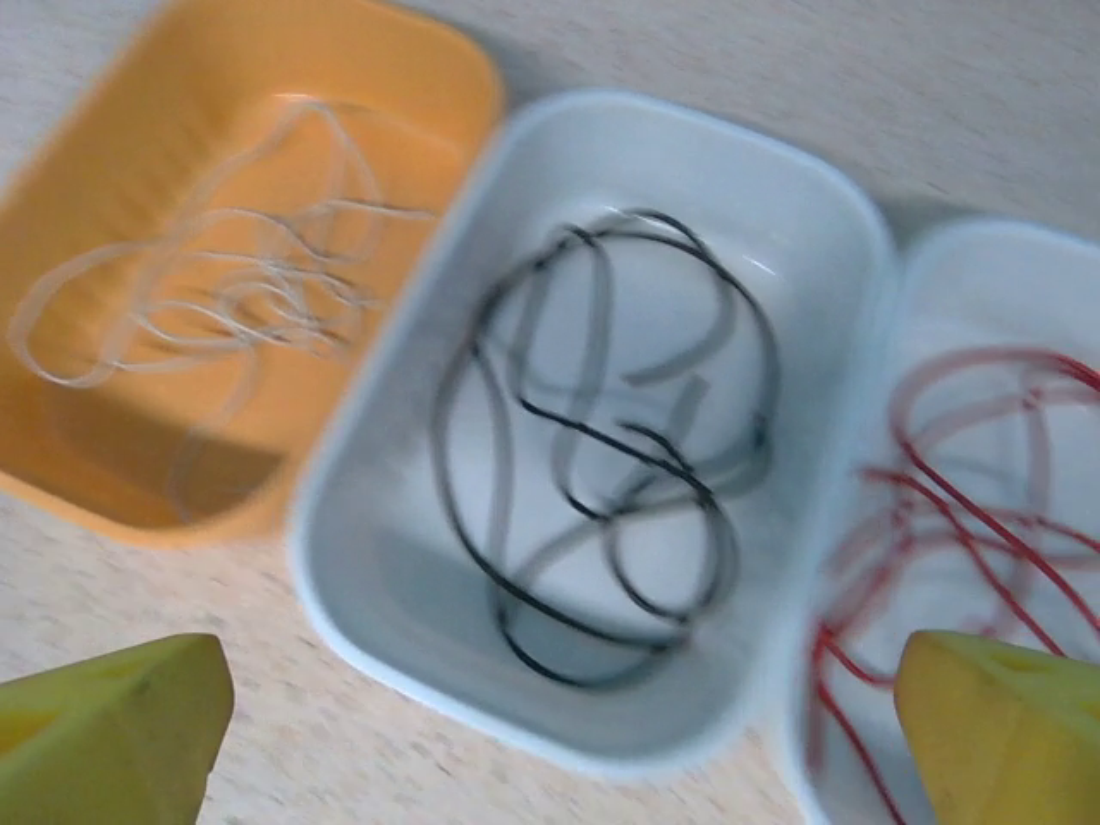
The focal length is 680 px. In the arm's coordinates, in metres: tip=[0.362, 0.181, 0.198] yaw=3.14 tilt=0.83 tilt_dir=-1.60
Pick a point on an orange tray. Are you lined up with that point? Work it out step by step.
Orange tray: pixel (396, 85)
Spot straight below the gripper: (548, 679)
Error right in the picture ≈ -0.072 m
Error up in the picture ≈ 0.270 m
Picture right, in the arm's axes = (cos(yaw), sin(yaw)) = (cos(3.14), sin(3.14)) = (-1.000, 0.002)
Picture up, in the arm's axes = (-sin(yaw), cos(yaw)) = (-0.002, -1.000)
Move = error right × picture right + error up × picture up = -0.072 × (-1.000, 0.002) + 0.270 × (-0.002, -1.000) = (0.071, -0.270) m
New position = tip + move = (0.362, 0.181) + (0.071, -0.270) = (0.433, -0.089) m
Length of the move = √(0.071² + (-0.270)²) = 0.279 m
Lined up (within 0.02 m)? 0.279 ≥ 0.02, so no
